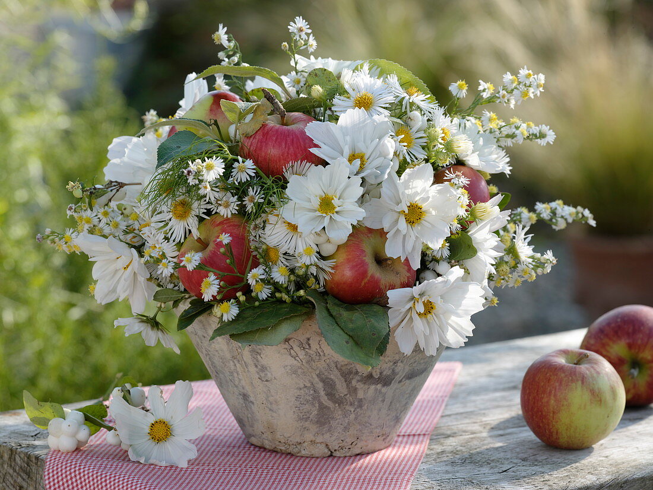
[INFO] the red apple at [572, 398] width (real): 2.9 inches.
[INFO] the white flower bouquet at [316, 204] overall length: 14.1 inches.
